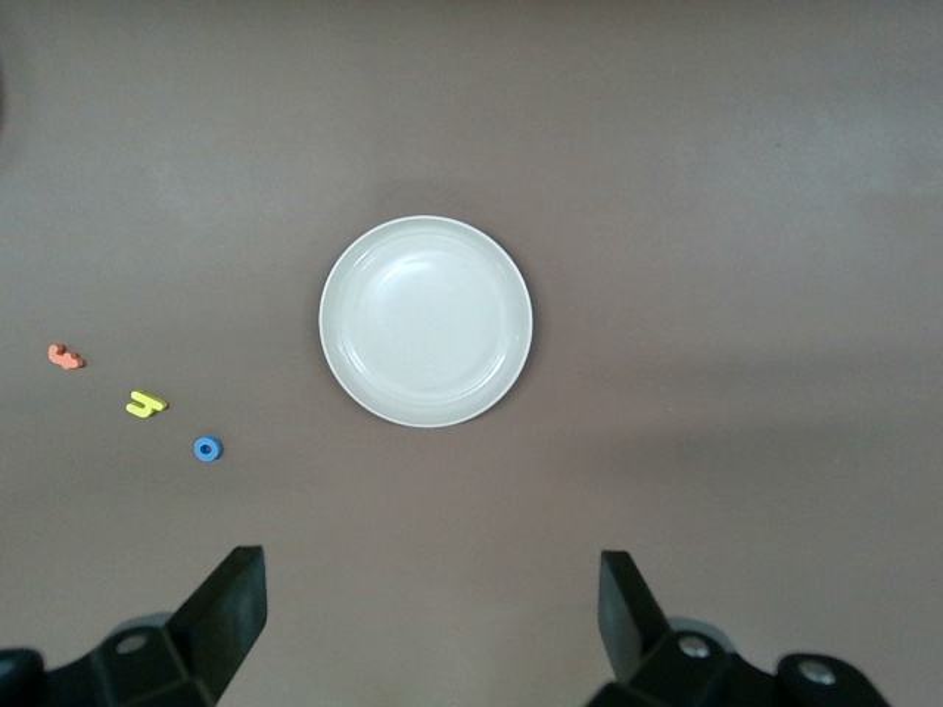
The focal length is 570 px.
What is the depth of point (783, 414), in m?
0.567
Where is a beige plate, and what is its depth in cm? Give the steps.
Position in the image: (426, 320)
Edge pixels: (318, 322), (534, 322)
Size in pixels = 534 − 318 = 216 px
Actual size ≈ 20.3 cm
Distance = focal length × actual size ÷ size in pixels = 570 × 20.3 ÷ 216 = 53.6 cm
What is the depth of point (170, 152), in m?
0.532
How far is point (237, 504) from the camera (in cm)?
59.5
